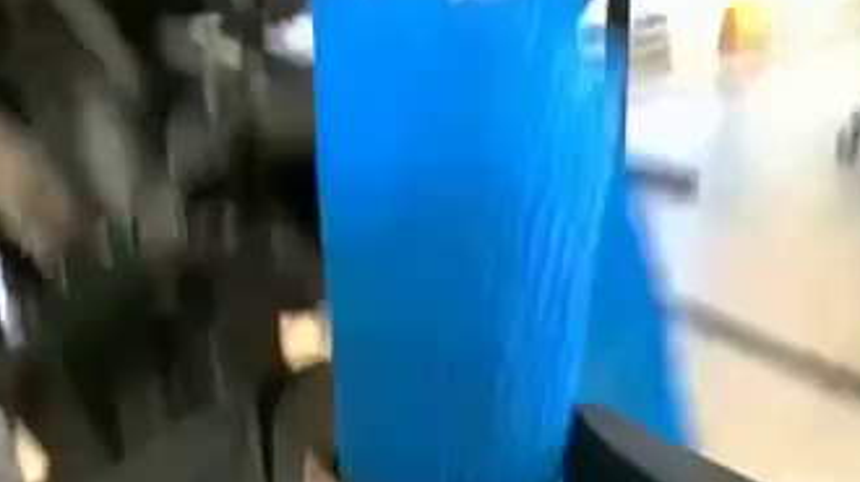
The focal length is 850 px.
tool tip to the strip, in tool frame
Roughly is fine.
3 mm to the right, 19 mm up, 13 mm back
